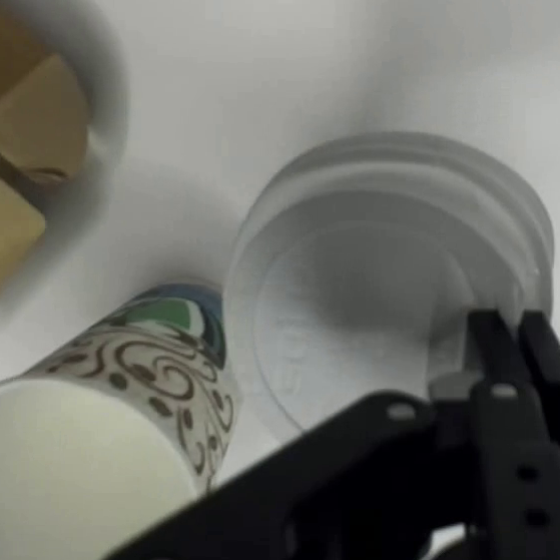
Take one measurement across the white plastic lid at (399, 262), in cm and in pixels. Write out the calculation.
Real size ≈ 8.0 cm
Endpoints: (224, 317), (548, 216)
Size in pixels = √((548 − 224)² + (317 − 216)²) = 339 px
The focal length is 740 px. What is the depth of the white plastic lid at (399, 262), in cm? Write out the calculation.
Depth = focal length × real size / size in pixels = 740 × 8.0 / 339 = 17.5 cm
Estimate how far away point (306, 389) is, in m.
0.179
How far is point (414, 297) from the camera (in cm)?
16.6
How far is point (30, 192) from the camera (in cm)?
29.7
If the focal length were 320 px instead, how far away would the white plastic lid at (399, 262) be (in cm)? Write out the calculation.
Depth = focal length × real size / size in pixels = 320 × 8.0 / 339 = 7.6 cm
